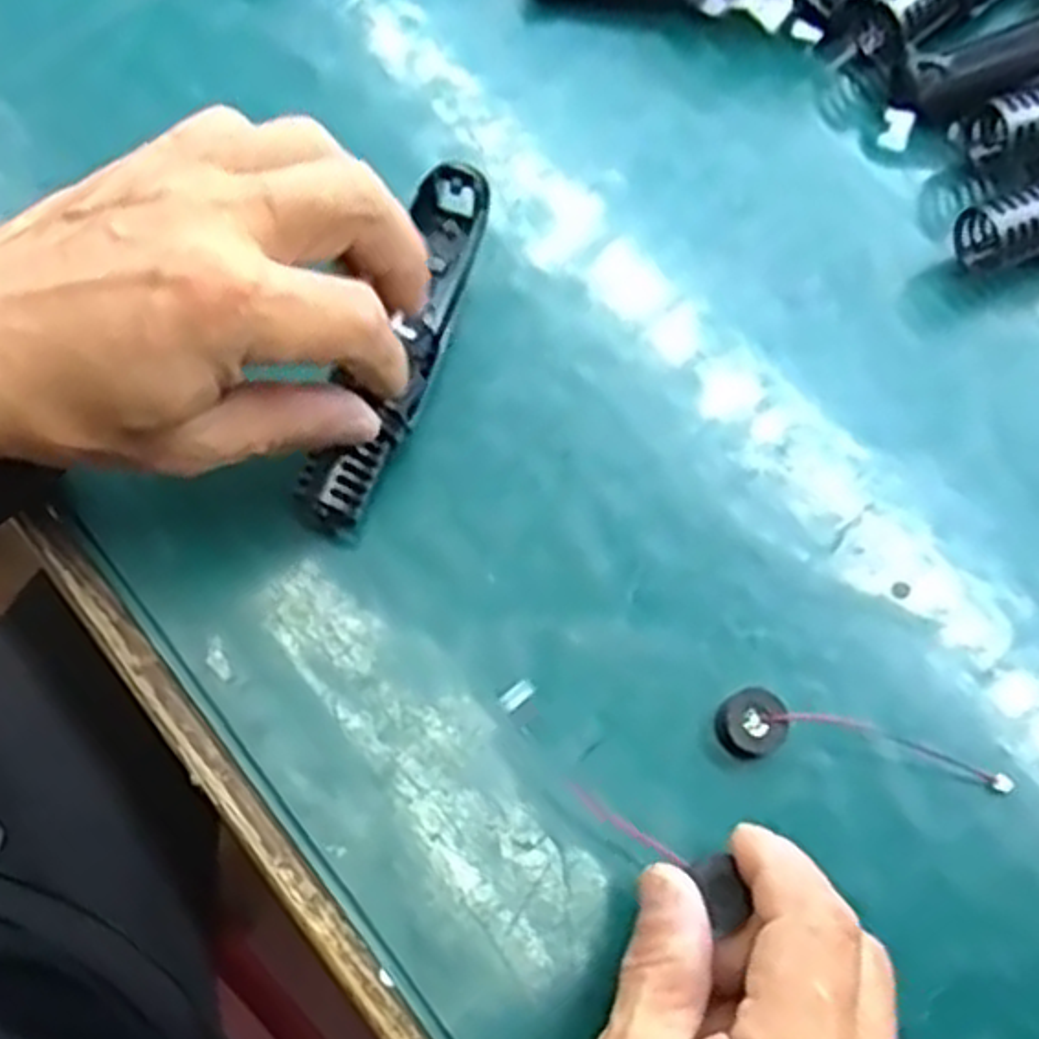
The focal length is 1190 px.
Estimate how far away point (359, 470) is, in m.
0.379
